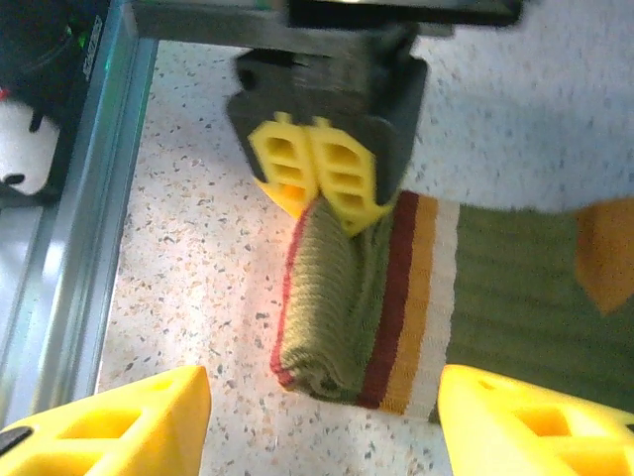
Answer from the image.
<question>How should I move, left or right, to get my gripper in line with the olive-green sock at pixel (x=377, y=297)?</question>
<answer>right</answer>
<question>The olive-green sock at pixel (x=377, y=297): how far in front of the fingers, along the direction the hand points?</question>
<answer>6.3 centimetres</answer>
